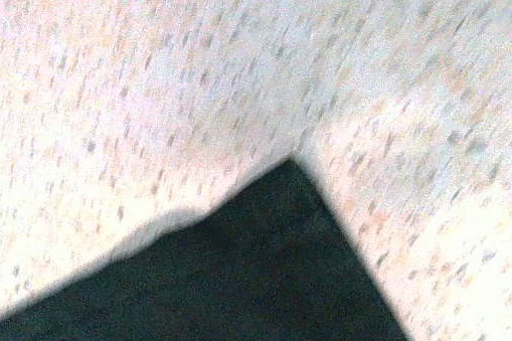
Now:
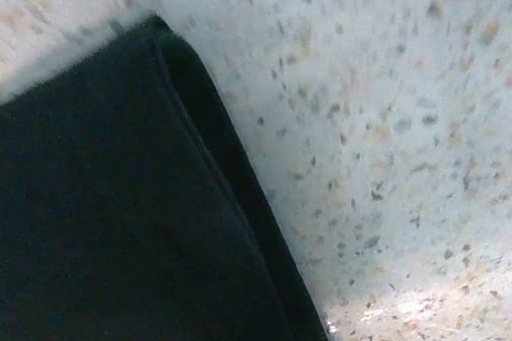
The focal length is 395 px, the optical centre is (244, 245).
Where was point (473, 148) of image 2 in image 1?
out of view
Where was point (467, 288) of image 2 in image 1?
out of view
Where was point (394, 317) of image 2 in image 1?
out of view
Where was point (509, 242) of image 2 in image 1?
out of view
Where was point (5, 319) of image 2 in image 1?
out of view
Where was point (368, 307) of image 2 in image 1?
out of view
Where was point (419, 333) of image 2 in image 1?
out of view
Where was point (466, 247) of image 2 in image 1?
out of view
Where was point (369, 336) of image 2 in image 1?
out of view
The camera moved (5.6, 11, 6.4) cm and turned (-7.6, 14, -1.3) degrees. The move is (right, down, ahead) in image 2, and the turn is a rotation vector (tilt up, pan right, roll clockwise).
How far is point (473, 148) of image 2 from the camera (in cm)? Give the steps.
Same point in image 1: out of view, so can't triangulate
Depth by eye ≈ 9.8 cm
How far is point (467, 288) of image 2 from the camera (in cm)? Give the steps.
Same point in image 1: out of view, so can't triangulate
Depth by eye ≈ 10.8 cm
